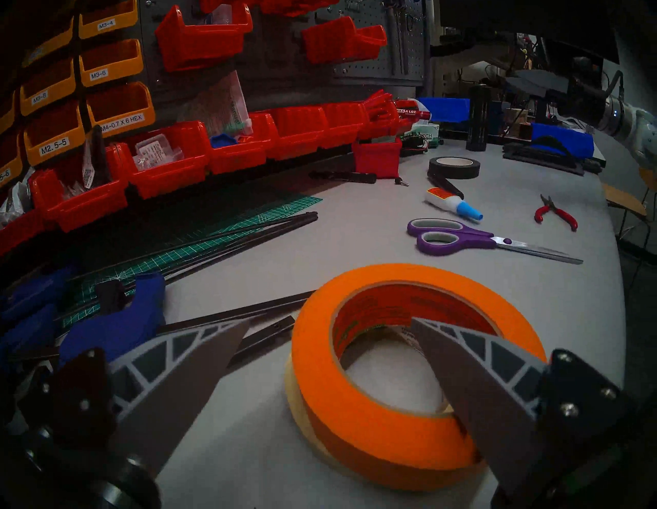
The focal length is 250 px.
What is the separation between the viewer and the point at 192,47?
0.877ft

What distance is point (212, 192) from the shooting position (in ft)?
1.849

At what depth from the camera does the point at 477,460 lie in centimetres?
7.0

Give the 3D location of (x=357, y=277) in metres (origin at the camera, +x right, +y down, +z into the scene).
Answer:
(0.019, 0.014, 0.157)

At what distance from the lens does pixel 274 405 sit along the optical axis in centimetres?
15.0

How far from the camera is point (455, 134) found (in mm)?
1044

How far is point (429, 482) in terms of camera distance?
0.262 feet

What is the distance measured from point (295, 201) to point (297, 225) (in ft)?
0.374

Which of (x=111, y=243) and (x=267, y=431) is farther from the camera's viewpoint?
(x=111, y=243)

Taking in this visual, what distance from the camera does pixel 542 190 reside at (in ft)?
1.418

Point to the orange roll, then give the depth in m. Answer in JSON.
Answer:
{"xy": [359, 409], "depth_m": 0.091}

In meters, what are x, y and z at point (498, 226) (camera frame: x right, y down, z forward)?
(0.232, -0.039, 0.320)

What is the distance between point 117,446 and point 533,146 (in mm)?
943

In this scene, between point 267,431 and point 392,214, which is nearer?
point 267,431

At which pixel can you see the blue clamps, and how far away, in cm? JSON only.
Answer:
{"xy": [113, 319], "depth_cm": 16.6}

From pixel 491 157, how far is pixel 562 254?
0.542 meters

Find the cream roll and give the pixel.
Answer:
(297, 398)

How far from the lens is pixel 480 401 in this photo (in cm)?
6.6

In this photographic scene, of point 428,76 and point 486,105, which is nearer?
point 486,105

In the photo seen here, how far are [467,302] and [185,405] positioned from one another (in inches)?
5.47
